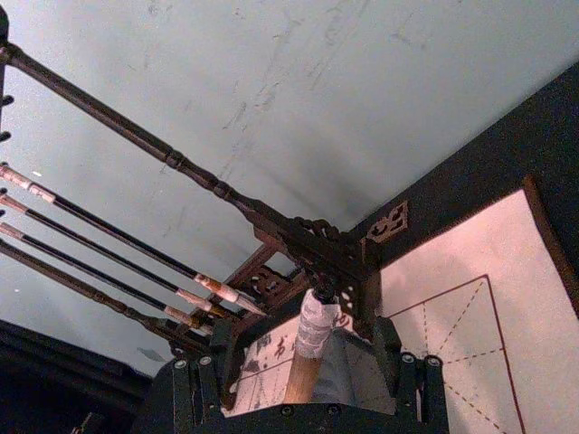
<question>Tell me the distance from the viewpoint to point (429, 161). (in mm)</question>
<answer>345 mm</answer>
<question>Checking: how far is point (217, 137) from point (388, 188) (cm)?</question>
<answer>18.8 cm</answer>
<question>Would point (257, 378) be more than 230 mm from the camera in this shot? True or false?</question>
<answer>true</answer>
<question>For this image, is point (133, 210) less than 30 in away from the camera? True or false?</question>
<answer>true</answer>
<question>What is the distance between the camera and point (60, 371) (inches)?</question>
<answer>34.3 in</answer>
